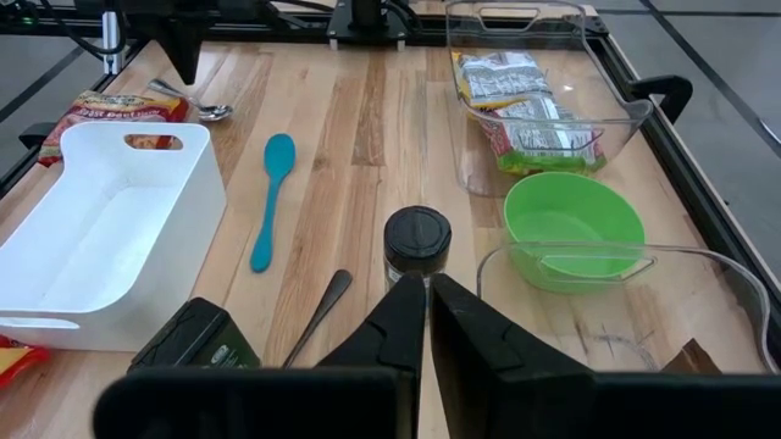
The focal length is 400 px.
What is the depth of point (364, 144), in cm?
48.1
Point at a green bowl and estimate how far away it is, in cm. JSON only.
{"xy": [563, 207], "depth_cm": 39.6}
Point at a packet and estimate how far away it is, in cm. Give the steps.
Location: (497, 77)
Opposite edges: (456, 81), (544, 79)
Apparent size = sqrt((544 - 456)^2 + (81 - 79)^2) = 88 px
Physical size: about 11.1 cm
Depth = focal length * physical size / apparent size = 400 * 11.1 / 88 = 50.5 cm
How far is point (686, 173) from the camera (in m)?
0.430
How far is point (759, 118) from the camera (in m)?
2.061
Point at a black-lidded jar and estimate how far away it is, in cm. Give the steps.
Location: (419, 233)
Opposite edges: (385, 248), (448, 248)
Apparent size = 448 - 385 = 63 px
Physical size: about 4.0 cm
Depth = focal length * physical size / apparent size = 400 * 4.0 / 63 = 25.4 cm
